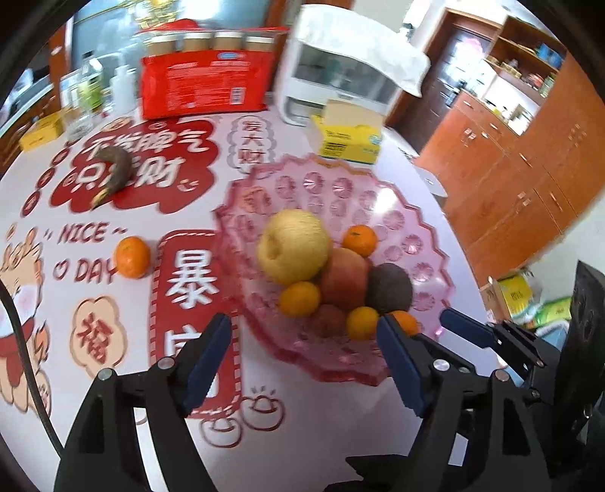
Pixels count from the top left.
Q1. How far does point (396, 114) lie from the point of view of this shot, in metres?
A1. Approx. 2.546 m.

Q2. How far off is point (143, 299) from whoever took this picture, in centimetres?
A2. Approx. 20.2 cm.

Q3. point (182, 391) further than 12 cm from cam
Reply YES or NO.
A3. NO.

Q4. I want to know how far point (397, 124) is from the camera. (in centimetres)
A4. Approx. 268.3 cm.

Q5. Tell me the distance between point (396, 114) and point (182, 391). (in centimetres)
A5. Approx. 346.0 cm.

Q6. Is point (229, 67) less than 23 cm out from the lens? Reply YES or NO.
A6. NO.

